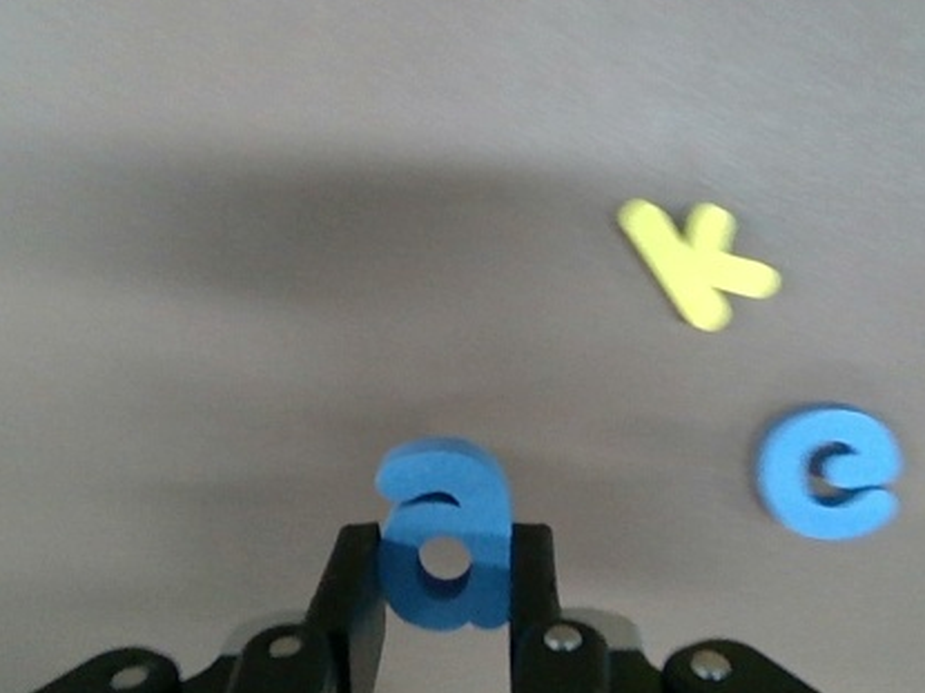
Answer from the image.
**Question:** Please work out how wide the blue letter seen at (444, 486) is. (Unit: inches) Use a full sentence.
**Answer:** A gripper closing on the blue letter seen at (444, 486) needs an opening of about 0.8 in.

**Question:** how far away is the blue letter seen at (444, 486) from the camera in this shot
(Unit: inches) Use a full sentence.
**Answer:** The z-distance from the camera to the blue letter seen at (444, 486) is 5.6 in.

**Question:** Tell me how long the blue letter seen at (444, 486) is, end to end. (Unit: inches) Use a full sentence.
**Answer:** The true length of the blue letter seen at (444, 486), not its pixel size, is 1.3 in.

